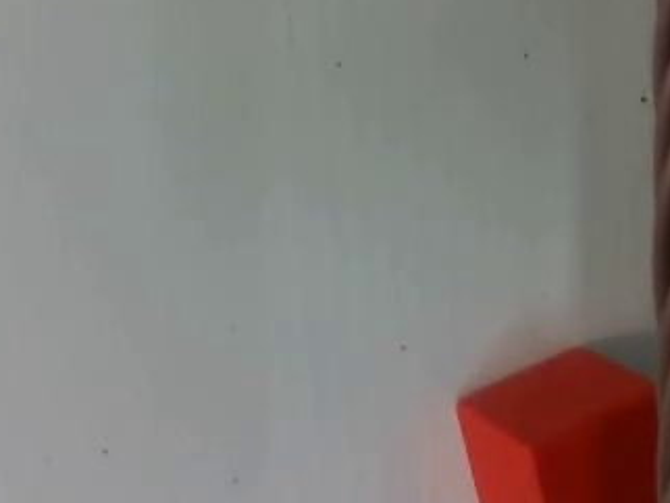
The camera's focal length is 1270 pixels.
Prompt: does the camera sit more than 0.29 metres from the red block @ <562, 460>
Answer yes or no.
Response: no

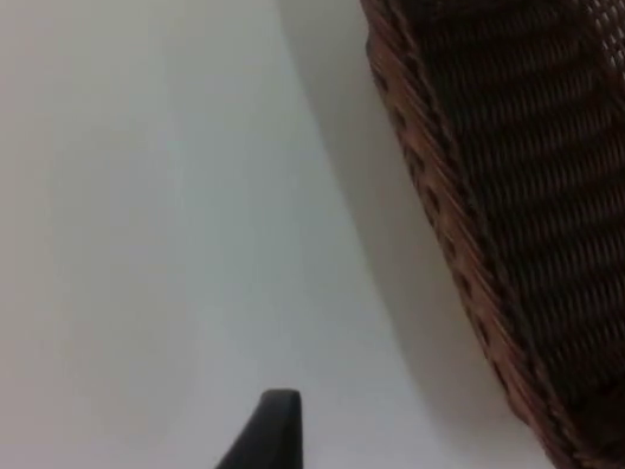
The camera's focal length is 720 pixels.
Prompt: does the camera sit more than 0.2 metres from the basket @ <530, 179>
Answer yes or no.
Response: yes

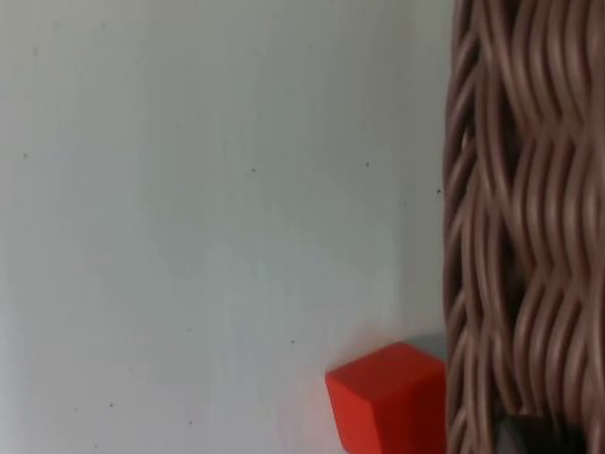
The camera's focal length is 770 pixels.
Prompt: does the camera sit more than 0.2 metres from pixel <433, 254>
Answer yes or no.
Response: yes

